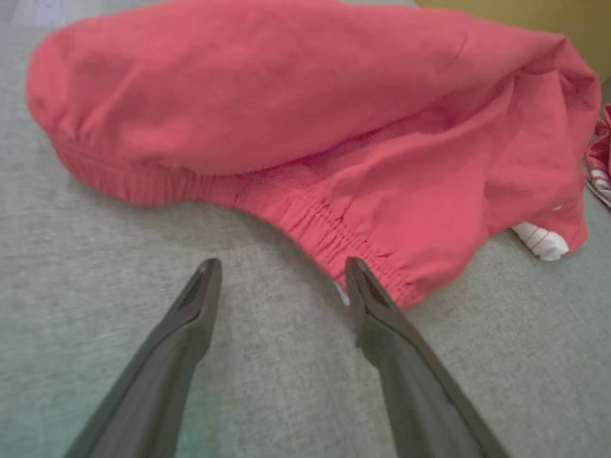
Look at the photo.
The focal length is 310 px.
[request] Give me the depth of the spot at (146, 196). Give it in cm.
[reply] 10.8 centimetres.
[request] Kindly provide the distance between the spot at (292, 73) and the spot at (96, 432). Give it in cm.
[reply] 10.5 centimetres.
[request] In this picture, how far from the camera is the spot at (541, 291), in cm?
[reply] 16.4 centimetres.
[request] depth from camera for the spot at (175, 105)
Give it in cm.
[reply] 9.4 centimetres.
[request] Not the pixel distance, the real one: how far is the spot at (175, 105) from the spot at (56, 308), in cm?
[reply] 7.1 centimetres.
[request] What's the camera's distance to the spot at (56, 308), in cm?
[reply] 8.4 centimetres.
